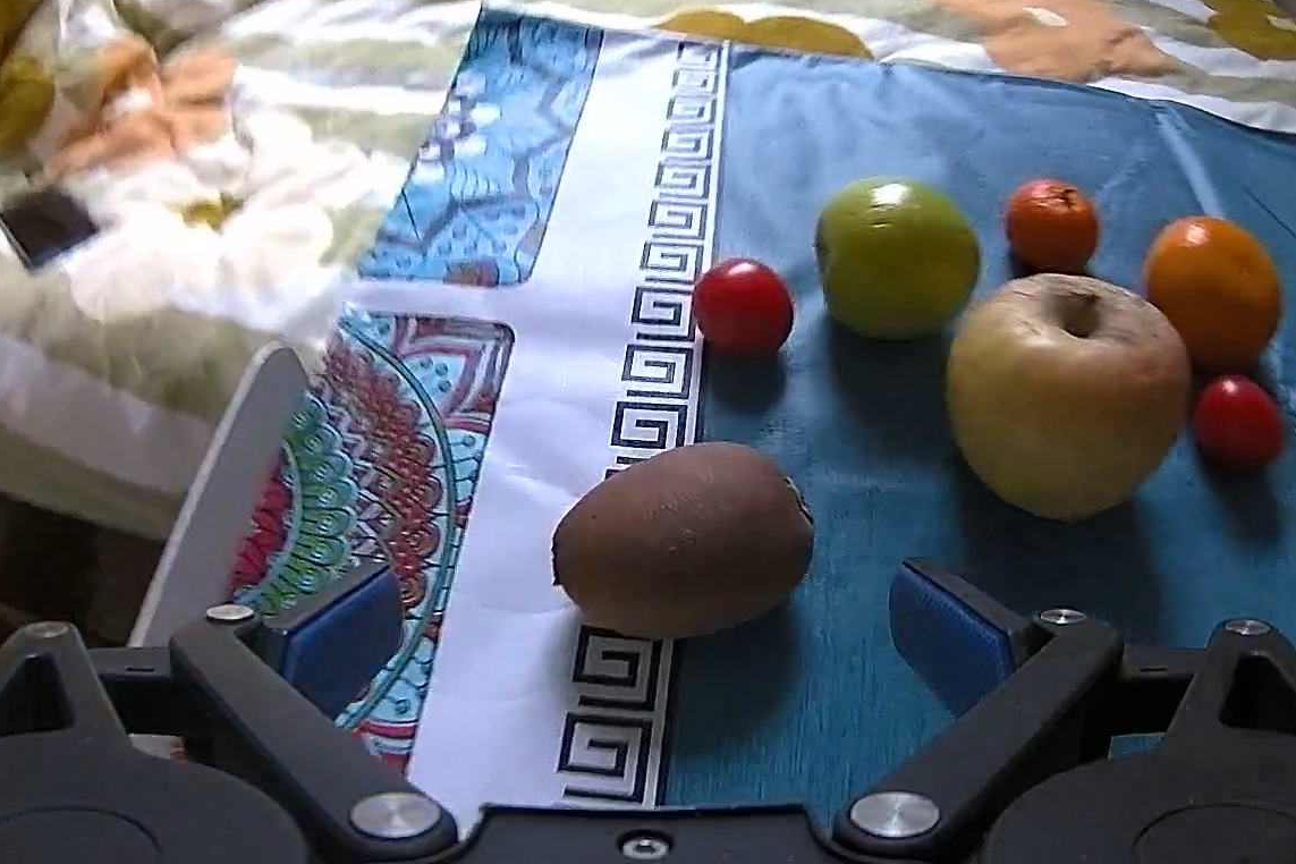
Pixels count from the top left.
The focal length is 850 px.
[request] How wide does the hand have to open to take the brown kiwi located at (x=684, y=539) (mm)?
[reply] 64 millimeters.
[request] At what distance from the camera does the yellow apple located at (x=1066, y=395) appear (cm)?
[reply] 20 centimeters.
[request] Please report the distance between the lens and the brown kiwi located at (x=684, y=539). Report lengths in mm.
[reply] 201 millimeters.
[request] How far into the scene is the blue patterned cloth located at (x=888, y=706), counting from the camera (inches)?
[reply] 8 inches.
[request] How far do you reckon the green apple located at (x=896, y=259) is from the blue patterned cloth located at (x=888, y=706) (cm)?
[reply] 13 centimeters.
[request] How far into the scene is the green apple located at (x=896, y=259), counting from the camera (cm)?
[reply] 25 centimeters.
